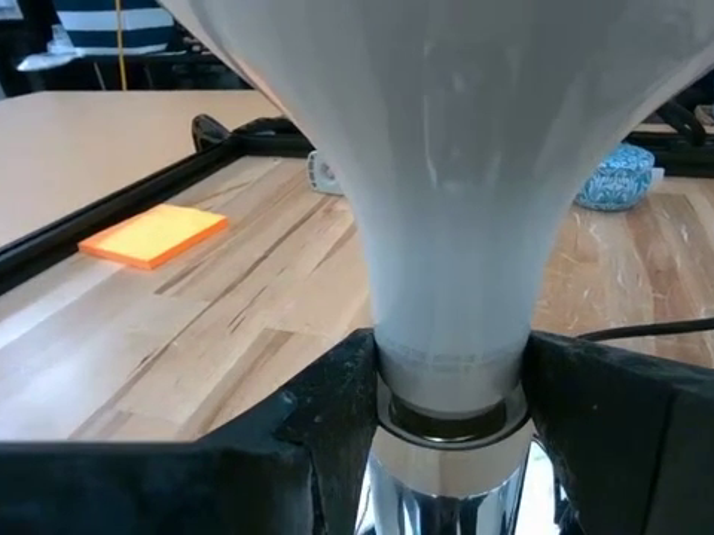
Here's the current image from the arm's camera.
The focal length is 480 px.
depth of the silvery socket at [441, 483]: 9.5 centimetres.
the spot at pixel [203, 299] or the spot at pixel [262, 253] in front: The spot at pixel [203, 299].
viewer distance to the spot at pixel [332, 238]: 34.8 centimetres.
estimated depth of the spot at pixel [473, 437]: 9.2 centimetres.
the spot at pixel [226, 39] depth estimate: 6.2 centimetres.
